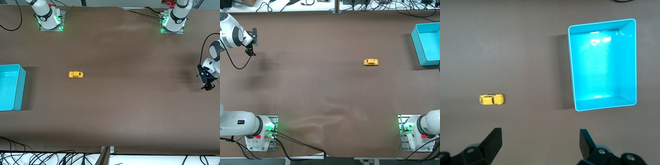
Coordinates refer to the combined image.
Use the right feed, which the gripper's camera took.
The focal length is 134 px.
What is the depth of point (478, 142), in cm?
65.1
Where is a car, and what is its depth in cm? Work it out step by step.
Position in the image: (491, 99)
Edge pixels: (479, 99), (504, 99)
Size in pixels = 504 - 479 = 25 px
Real size ~ 11.5 cm
Distance from the camera = focal length * real size / size in pixels = 134 * 11.5 / 25 = 61.6 cm
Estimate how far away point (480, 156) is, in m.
0.101
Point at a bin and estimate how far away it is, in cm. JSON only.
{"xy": [601, 65], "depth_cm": 59.0}
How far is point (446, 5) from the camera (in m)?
0.551
